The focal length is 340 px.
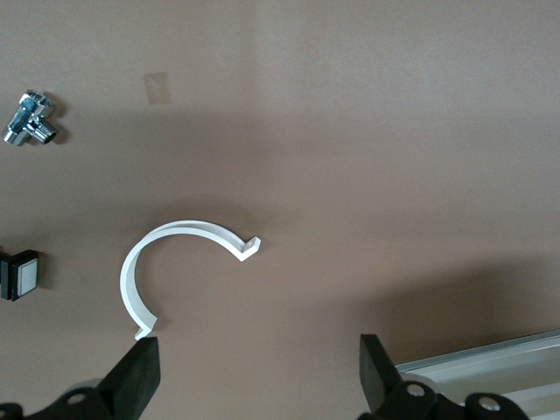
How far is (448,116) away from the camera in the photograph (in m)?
0.352

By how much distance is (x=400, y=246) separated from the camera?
402 millimetres

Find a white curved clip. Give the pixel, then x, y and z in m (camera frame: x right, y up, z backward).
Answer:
(146,248), at (-0.159, -0.041, -0.395)

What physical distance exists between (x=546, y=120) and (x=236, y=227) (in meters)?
0.352

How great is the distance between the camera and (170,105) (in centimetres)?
34.2

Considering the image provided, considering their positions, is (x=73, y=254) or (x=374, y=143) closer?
(x=374, y=143)

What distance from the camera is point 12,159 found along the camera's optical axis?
357 mm

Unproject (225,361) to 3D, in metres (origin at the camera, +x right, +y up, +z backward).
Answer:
(-0.077, -0.199, -0.454)

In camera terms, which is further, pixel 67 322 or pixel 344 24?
pixel 67 322

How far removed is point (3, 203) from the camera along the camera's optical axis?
37.3 centimetres

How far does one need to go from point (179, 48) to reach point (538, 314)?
0.535 m

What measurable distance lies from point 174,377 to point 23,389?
0.681 ft

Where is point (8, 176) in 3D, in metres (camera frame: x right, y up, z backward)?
(-0.296, 0.041, -0.363)

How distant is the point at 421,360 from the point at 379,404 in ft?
1.315

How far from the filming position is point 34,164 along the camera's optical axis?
35.9 centimetres

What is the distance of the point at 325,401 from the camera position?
0.481m

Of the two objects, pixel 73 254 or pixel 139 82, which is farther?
pixel 73 254

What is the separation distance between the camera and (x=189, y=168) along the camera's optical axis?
1.196ft
